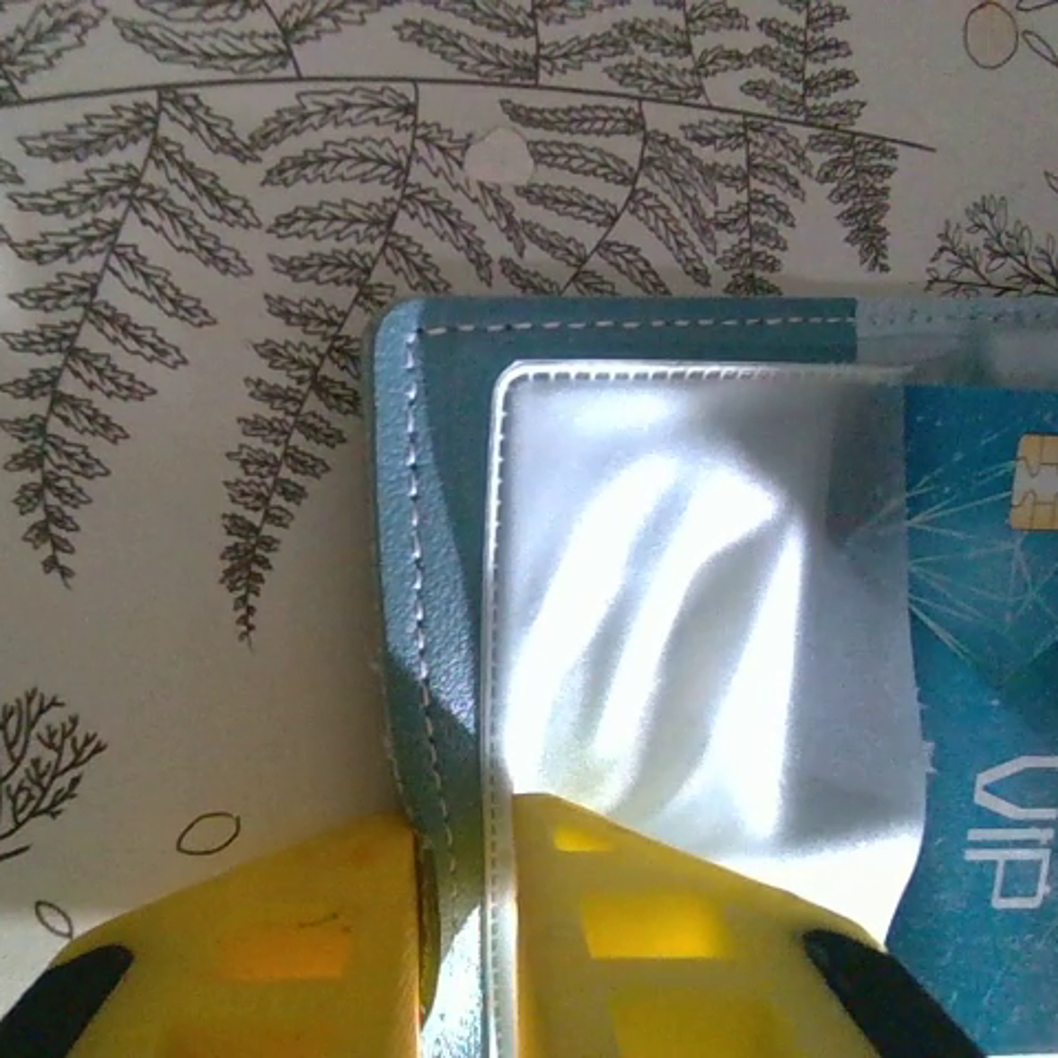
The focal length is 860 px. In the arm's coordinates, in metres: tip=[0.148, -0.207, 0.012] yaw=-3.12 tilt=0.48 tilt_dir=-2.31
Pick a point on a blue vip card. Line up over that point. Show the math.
Blue vip card: at (1021, 920)
Going straight down, the gripper lands at: (464, 844)
Error right in the image ≈ 0.075 m
Error up in the image ≈ -0.020 m
Image right, in the arm's axes = (cos(yaw), sin(yaw)) = (cos(-3.12), sin(-3.12)) = (-1.000, -0.022)
Image up, in the arm's axes = (-sin(yaw), cos(yaw)) = (0.022, -1.000)
Move = error right * image right + error up * image up = 0.075 * (-1.000, -0.022) + (-0.020) * (0.022, -1.000) = (-0.075, 0.018) m
Target = tip + move = (0.148, -0.207) + (-0.075, 0.018) = (0.073, -0.189) m
Length of the move = sqrt((-0.075)^2 + 0.018^2) = 0.077 m
Lined up already (within 0.02 m)? 0.077 >= 0.02, so no
